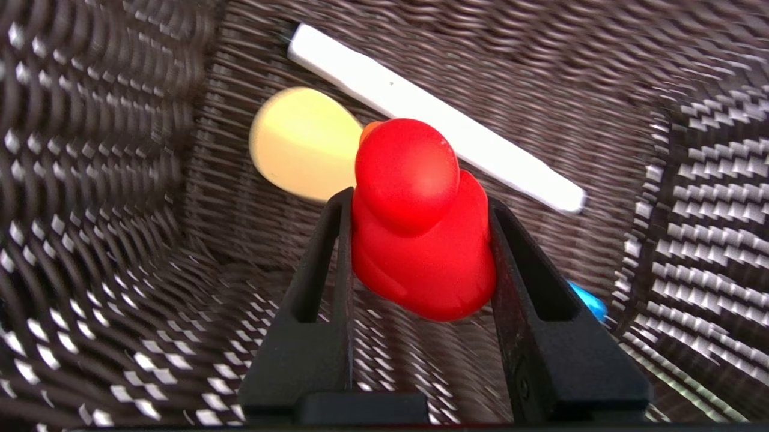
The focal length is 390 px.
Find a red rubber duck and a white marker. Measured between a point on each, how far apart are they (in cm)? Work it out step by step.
Red rubber duck: at (423, 260), depth ~ 11.5 cm
White marker: at (351, 69), depth ~ 15.7 cm
Offset across the image ~ 7.7 cm
Depth offset = 15.7 - 11.5 = 4.2 cm
Straight-line distance = sqrt(offset across the image**2 + depth offset**2) = sqrt(7.7**2 + 4.2**2) = 8.8 cm
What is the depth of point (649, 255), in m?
0.21
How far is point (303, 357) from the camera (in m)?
0.08
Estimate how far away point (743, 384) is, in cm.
16.4
